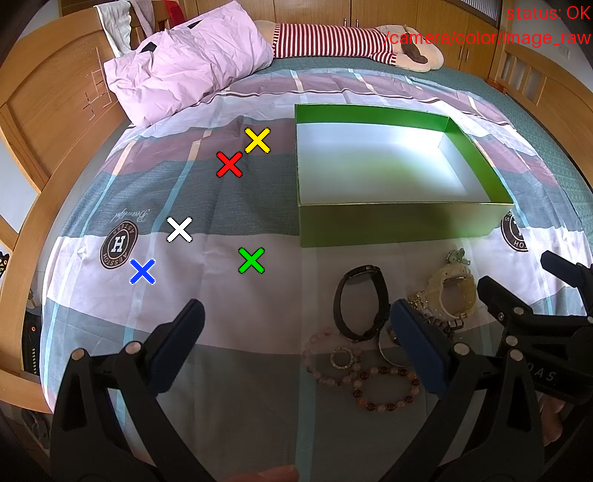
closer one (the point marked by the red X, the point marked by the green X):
point marked by the green X
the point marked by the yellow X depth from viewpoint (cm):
37.4
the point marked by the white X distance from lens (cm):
27.4
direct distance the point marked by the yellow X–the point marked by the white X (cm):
20.7
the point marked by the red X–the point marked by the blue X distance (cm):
20.7
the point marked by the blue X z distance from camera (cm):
24.2
